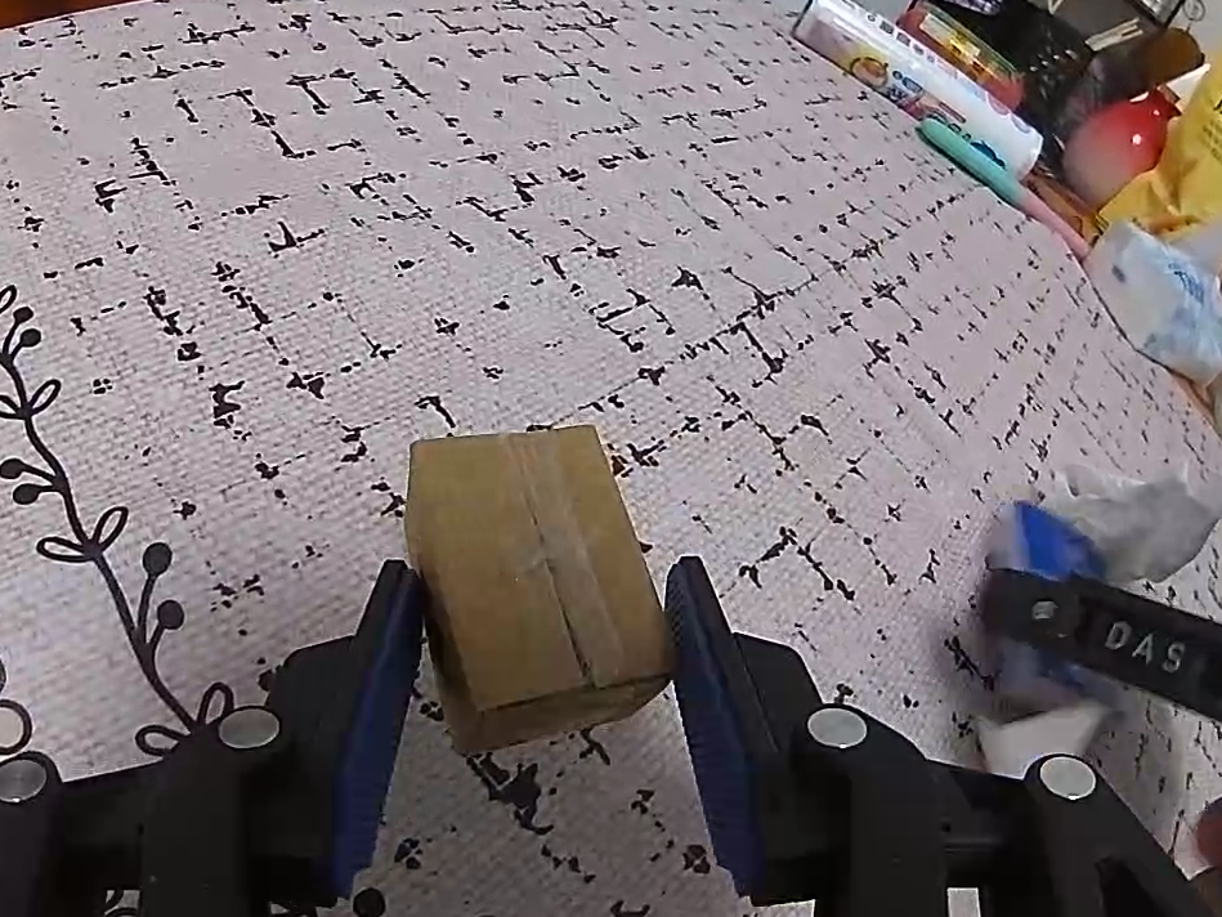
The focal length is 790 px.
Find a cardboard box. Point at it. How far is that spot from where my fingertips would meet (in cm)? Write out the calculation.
Where the fingertips would meet: at (535, 588), depth ≈ 13.1 cm
Cardboard box: at (549, 629), depth ≈ 11.2 cm
Forward = object depth − fingertip depth = 11.2 − 13.1 = -1.9 cm
Right of the fingertips ≈ 0.2 cm
Down from the fingertips ≈ 0.1 cm
Distance = √(forward² + right² + down²) = √((-1.9)² + 0.2² + 0.1²) = 1.9 cm
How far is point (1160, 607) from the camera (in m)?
0.13
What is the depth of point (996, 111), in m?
0.47
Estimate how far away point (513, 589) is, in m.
0.12
